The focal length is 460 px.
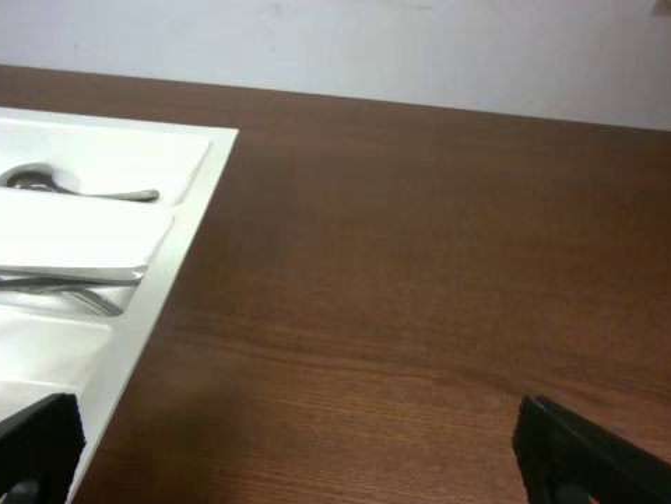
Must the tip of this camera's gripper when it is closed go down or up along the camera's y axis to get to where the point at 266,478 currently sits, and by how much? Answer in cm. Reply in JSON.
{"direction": "down", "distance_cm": 7.9}

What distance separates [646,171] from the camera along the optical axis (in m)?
0.523

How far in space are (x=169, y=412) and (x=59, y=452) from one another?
17.2 centimetres

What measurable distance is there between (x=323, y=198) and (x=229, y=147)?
3.82 inches

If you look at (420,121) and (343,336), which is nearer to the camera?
(343,336)

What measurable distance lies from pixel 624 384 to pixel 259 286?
24.2 cm

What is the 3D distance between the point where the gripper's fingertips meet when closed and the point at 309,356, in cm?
19.1

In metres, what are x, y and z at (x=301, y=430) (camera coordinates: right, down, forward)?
(-0.019, 0.097, 0.246)

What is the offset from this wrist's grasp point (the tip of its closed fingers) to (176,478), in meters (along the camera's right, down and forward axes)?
(-0.070, 0.078, 0.124)

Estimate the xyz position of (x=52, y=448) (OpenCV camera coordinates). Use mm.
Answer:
(-53, 37, 80)

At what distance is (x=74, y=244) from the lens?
0.316m

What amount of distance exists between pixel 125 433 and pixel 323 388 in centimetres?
11.1

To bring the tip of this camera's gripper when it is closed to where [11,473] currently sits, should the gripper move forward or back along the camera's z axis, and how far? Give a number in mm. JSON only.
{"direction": "back", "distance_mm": 26}

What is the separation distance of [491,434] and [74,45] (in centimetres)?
64.0

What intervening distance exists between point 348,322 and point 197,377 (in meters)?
0.104

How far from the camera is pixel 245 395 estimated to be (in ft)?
0.842

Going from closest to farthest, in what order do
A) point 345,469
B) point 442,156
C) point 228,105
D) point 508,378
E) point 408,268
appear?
1. point 345,469
2. point 508,378
3. point 408,268
4. point 442,156
5. point 228,105

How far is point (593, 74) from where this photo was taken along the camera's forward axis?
57.1 centimetres

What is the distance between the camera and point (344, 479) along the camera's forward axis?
230 millimetres

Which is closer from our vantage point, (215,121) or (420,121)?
(215,121)

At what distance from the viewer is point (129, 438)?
0.752 feet

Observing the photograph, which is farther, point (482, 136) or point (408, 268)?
point (482, 136)

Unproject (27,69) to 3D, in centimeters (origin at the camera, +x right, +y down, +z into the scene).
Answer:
(-41.5, -24.6, 57.0)

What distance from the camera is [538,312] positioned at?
33.7cm

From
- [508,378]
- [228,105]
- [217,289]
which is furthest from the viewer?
[228,105]

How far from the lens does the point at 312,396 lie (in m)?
0.262

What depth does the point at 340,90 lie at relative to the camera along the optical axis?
0.592m
